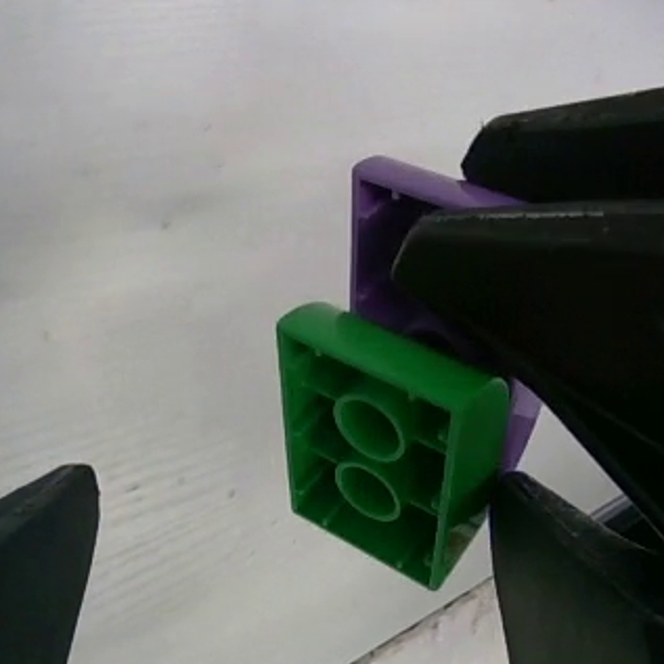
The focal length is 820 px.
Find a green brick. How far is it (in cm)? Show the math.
Position in the image: (394, 428)
Opposite edges: (284, 405), (486, 492)
Apparent size = sqrt((486 - 284)**2 + (492 - 405)**2) = 220 px
Real size ~ 3.6 cm
Depth = focal length * real size / apparent size = 820 * 3.6 / 220 = 13.4 cm
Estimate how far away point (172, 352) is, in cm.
21.7
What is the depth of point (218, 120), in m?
0.200
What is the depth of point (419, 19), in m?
0.230
